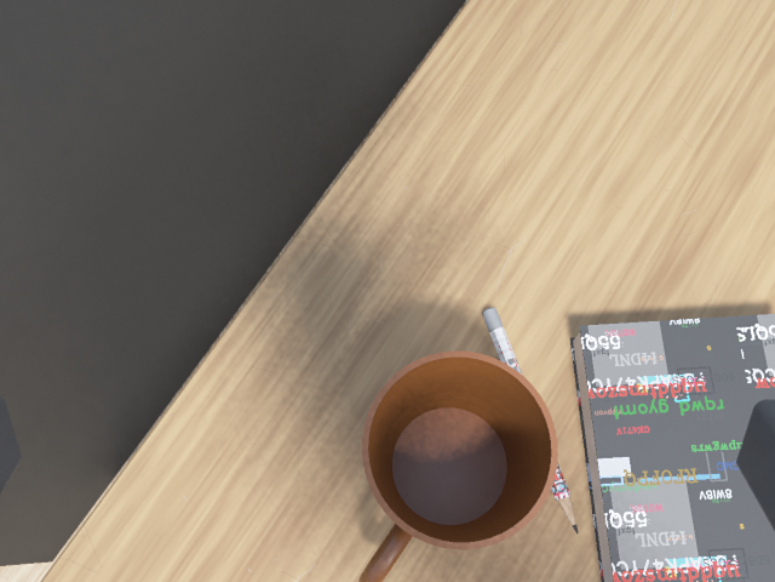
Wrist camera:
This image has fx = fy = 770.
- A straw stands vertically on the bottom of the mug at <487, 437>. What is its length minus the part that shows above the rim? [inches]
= 3.9
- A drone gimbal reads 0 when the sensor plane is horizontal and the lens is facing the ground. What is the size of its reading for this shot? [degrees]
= 17
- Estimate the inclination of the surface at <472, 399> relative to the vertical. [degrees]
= 6
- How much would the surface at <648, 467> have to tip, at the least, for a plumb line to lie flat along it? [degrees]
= 90
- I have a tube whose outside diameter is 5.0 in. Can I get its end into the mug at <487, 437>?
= No.
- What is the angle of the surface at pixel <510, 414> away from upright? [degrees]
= 5
